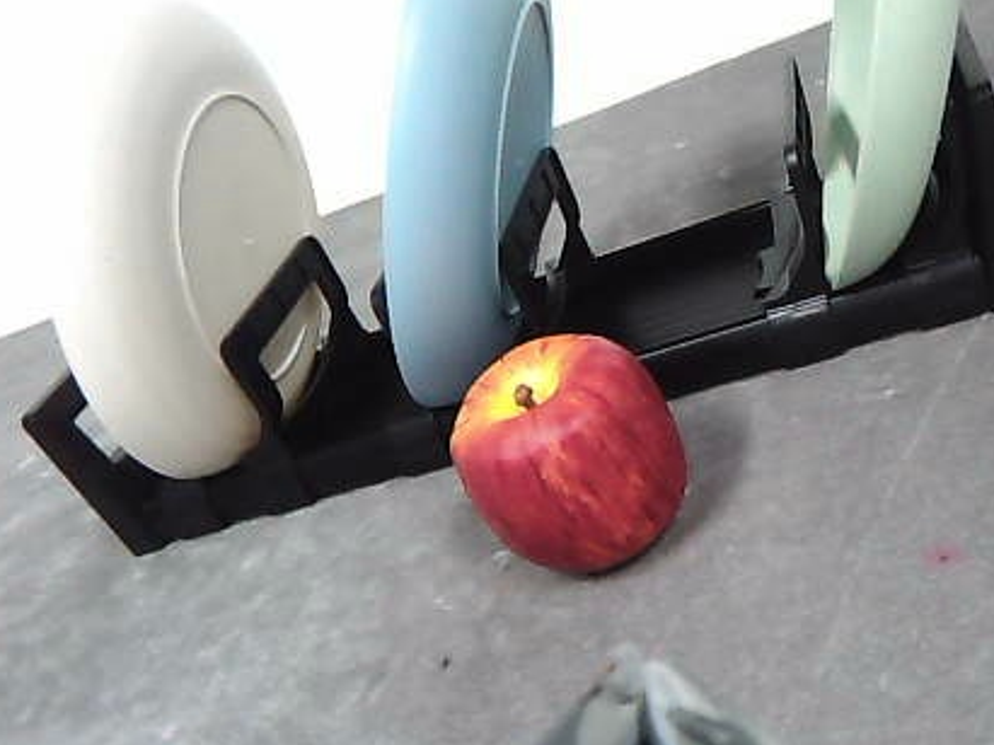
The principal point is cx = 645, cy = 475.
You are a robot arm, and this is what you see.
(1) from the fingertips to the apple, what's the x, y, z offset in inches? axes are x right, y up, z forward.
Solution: (-0.9, 1.3, 7.1)
